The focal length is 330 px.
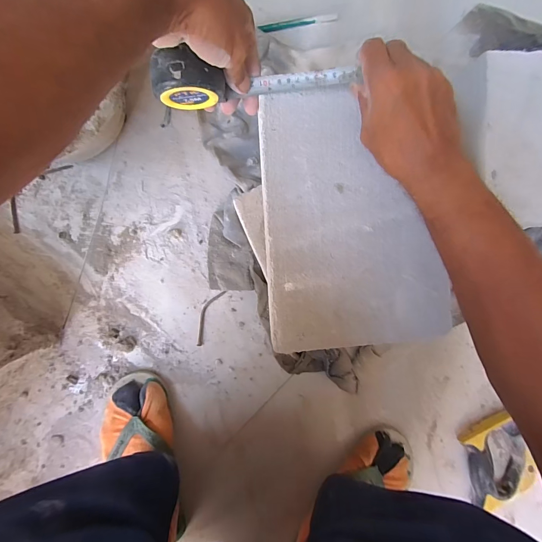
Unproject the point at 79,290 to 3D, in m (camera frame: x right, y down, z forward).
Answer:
(-0.294, 0.029, 0.497)

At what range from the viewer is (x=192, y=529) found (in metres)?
0.516

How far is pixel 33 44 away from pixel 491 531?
0.350m

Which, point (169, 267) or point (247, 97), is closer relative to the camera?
point (247, 97)

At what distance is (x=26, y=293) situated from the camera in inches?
19.24

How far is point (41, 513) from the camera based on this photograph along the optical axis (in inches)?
7.85

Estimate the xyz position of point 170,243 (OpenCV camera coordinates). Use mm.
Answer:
(-156, -44, 502)

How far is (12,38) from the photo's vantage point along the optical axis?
0.474ft

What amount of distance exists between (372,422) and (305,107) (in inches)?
18.34

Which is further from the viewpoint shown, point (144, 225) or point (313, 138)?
point (144, 225)

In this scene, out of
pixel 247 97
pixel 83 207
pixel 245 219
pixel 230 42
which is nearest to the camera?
pixel 230 42

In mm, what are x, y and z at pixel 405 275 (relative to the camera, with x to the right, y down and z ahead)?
(148, 4, 365)

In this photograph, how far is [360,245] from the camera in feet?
1.181

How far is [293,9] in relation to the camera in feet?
1.632

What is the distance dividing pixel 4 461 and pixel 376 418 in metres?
0.566

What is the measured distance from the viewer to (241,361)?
0.516 metres

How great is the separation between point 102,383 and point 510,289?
0.529 meters

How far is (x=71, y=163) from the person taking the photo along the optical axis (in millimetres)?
486

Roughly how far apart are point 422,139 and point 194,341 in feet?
1.345

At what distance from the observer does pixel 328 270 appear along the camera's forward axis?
1.182 feet

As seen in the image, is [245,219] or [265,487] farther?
[265,487]

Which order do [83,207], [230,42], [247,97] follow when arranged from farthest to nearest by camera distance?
[83,207] > [247,97] > [230,42]

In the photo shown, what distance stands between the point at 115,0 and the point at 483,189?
29.3cm
